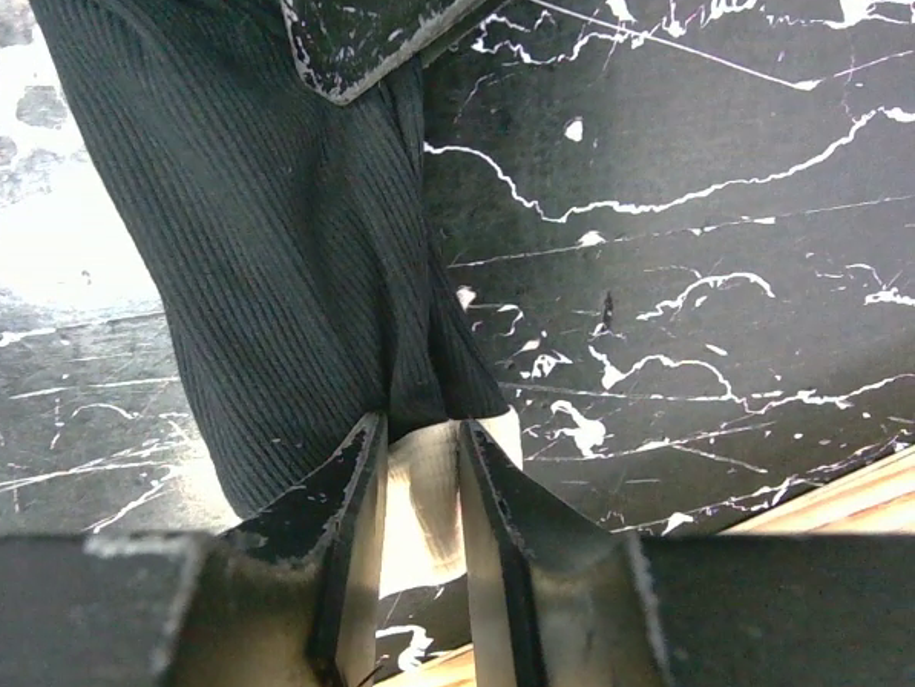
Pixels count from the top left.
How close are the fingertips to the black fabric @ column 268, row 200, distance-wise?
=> about 6.6 cm
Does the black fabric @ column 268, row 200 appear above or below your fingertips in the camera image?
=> above
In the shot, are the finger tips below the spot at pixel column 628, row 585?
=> no
